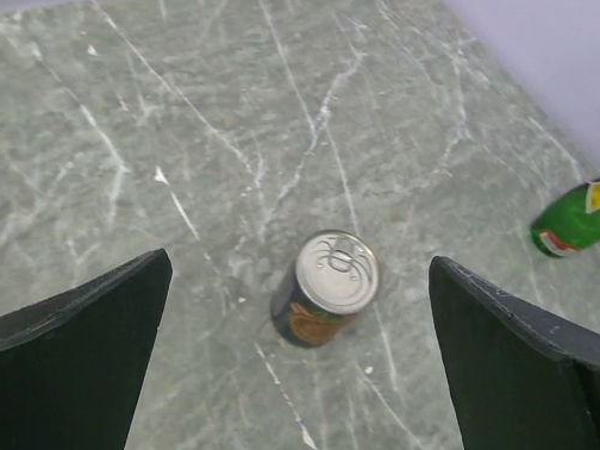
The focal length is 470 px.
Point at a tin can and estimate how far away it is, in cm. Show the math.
Location: (331, 281)
Edge pixels: (294, 261), (352, 319)
Size in the image = sqrt((352 - 294)^2 + (319 - 261)^2) = 82 px
Real size: about 6.5 cm
Depth = focal length * real size / size in the image = 470 * 6.5 / 82 = 37.3 cm
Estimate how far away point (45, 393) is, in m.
0.084
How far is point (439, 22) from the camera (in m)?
0.801
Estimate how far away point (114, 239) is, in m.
0.452
